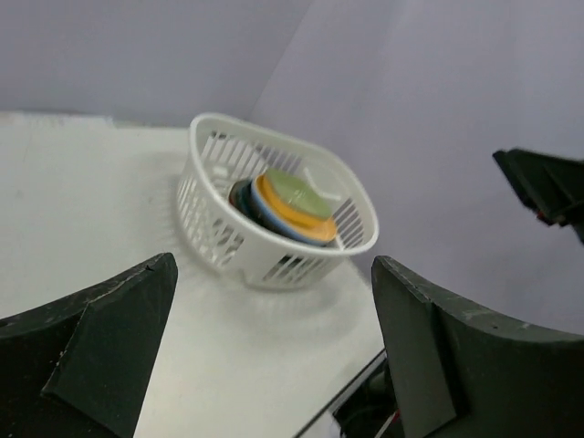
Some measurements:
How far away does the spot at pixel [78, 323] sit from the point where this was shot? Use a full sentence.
From where the picture was taken, the spot at pixel [78, 323] is about 8.2 cm away.

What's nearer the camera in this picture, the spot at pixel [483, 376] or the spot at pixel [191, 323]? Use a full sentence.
Comparing how far the spot at pixel [483, 376] and the spot at pixel [191, 323] are from the camera, the nearer is the spot at pixel [483, 376].

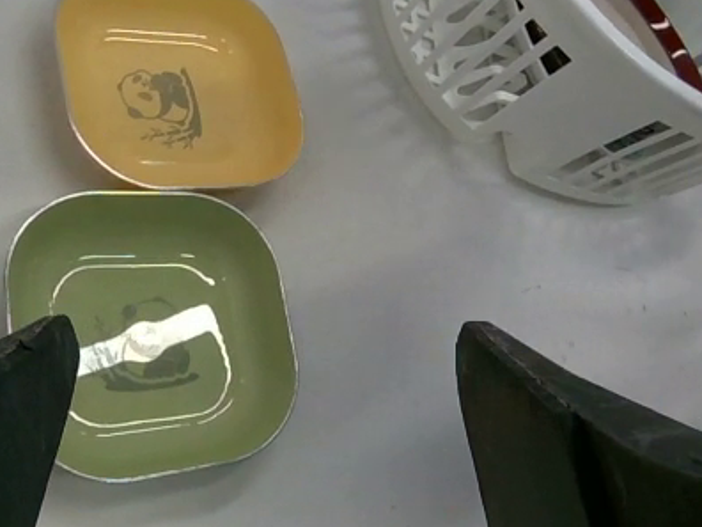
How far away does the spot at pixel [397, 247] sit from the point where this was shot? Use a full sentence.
From where the picture was taken, the spot at pixel [397, 247] is about 48.1 cm away.

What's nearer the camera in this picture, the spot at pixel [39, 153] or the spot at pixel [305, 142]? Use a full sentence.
Comparing how far the spot at pixel [39, 153] and the spot at pixel [305, 142] are from the camera, the nearer is the spot at pixel [39, 153].

